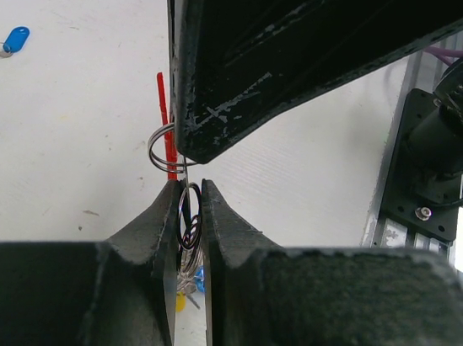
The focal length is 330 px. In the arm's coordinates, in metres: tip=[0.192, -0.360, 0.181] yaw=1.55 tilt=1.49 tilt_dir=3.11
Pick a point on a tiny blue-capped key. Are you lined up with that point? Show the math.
Tiny blue-capped key: pixel (13, 43)
Where the gripper would land if lowered vertically: (176, 277)
Gap right in the image ≈ -0.213 m
Gap up in the image ≈ 0.266 m
Image right, in the arm's axes = (cos(yaw), sin(yaw)) = (cos(1.55), sin(1.55)) = (0.021, 1.000)
Image up, in the arm's axes = (-sin(yaw), cos(yaw)) = (-1.000, 0.021)
Move = gap right * image right + gap up * image up = -0.213 * (0.021, 1.000) + 0.266 * (-1.000, 0.021) = (-0.270, -0.207) m
Goal = tip + move = (0.192, -0.360) + (-0.270, -0.207) = (-0.078, -0.567) m
Length of the move = sqrt((-0.270)^2 + (-0.207)^2) = 0.340 m
Lined up (within 0.02 m)? 0.340 >= 0.02, so no
